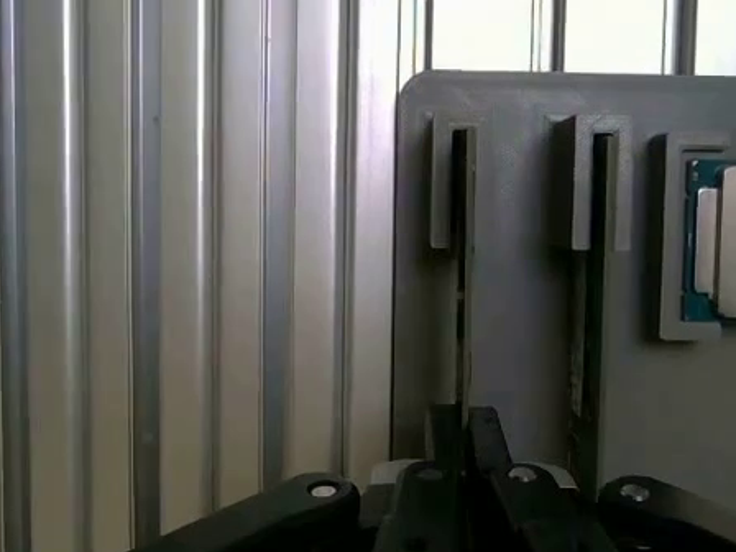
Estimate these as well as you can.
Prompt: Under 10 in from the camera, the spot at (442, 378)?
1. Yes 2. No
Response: 1

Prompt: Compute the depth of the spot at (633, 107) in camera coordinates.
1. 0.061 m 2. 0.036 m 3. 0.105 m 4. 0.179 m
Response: 4

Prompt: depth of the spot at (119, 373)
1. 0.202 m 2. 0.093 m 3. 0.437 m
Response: 1

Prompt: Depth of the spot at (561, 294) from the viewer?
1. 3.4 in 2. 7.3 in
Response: 2

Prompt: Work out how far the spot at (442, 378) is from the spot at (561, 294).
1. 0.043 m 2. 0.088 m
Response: 1

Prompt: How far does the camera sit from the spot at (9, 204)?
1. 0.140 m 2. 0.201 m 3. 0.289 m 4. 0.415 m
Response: 2

